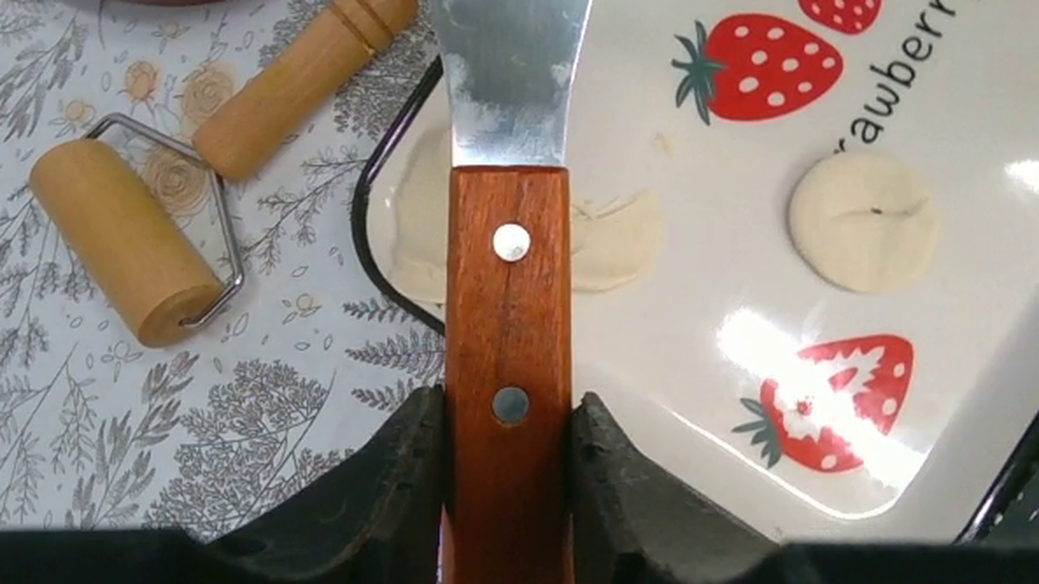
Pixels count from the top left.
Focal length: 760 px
1. check: width of the dough at (861, 213) < 2 cm? Return a boolean.
false
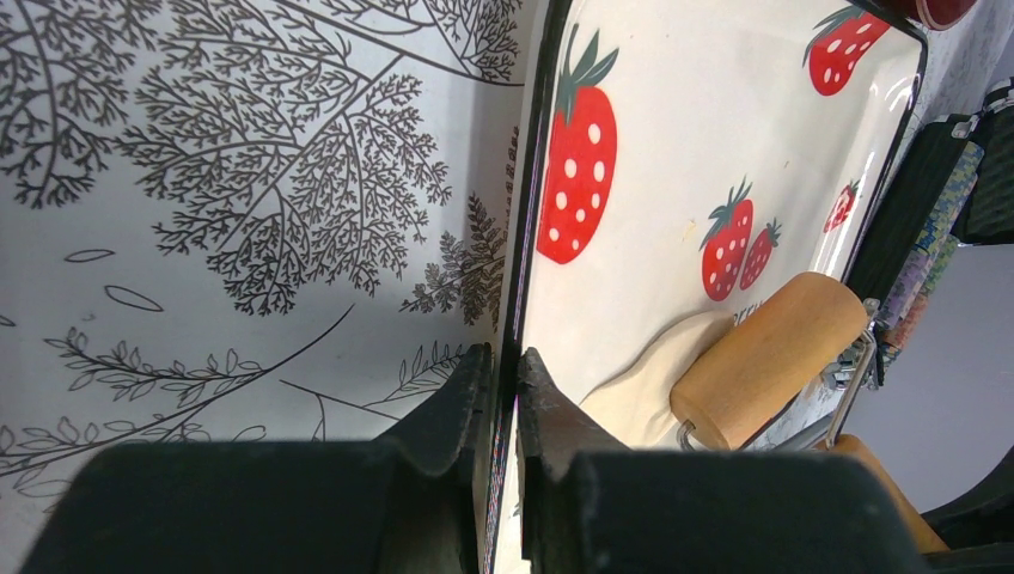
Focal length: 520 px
2. check: width of the tan wooden roller at (780, 347) < 5 cm? Return a boolean.
true
